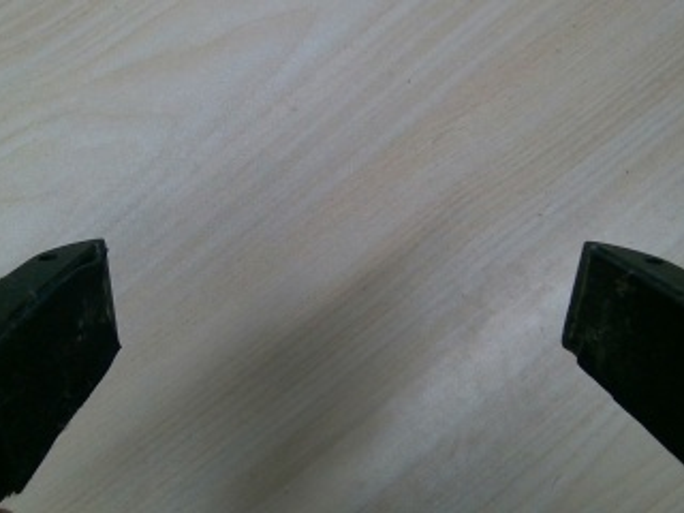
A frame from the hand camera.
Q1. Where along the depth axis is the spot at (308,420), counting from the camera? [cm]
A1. Around 14 cm.

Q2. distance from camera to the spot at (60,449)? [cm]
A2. Around 13 cm.

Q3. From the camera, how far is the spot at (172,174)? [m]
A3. Around 0.14 m.

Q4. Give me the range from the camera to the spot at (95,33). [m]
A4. Around 0.15 m.

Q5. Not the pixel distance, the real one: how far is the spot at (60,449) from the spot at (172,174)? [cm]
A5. Around 9 cm.

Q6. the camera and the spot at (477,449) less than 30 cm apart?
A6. Yes.

